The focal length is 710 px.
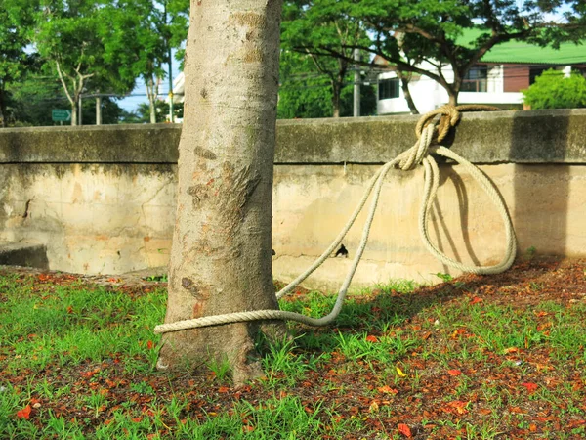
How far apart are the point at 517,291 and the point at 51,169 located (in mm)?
4748

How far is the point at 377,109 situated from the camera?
50.3 metres

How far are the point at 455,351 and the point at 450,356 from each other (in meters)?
0.07

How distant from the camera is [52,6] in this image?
105 feet

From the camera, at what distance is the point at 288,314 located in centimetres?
365

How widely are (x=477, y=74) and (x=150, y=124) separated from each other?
142 feet

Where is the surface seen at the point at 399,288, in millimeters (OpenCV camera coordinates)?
(792, 510, 5266)

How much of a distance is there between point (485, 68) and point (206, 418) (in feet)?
150

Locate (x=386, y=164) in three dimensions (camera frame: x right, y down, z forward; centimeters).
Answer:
(68, -40, 521)

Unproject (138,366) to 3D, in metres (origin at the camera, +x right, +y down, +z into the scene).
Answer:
(-0.76, 0.72, 3.49)

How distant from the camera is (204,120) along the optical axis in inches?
134

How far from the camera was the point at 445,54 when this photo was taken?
20406 mm

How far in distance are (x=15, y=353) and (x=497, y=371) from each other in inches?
103

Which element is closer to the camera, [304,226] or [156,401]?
[156,401]

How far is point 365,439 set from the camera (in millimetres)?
2824

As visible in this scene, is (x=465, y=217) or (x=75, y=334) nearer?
(x=75, y=334)

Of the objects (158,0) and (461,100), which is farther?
(461,100)

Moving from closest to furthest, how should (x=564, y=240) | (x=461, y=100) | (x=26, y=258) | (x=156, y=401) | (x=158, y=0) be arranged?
1. (x=156, y=401)
2. (x=564, y=240)
3. (x=26, y=258)
4. (x=158, y=0)
5. (x=461, y=100)

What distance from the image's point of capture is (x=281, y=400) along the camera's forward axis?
3.05 meters

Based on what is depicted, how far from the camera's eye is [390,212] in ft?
18.5

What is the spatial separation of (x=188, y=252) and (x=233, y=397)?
0.74m

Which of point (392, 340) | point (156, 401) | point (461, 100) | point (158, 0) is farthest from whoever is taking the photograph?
point (461, 100)

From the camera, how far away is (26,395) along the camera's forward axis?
3.23 meters
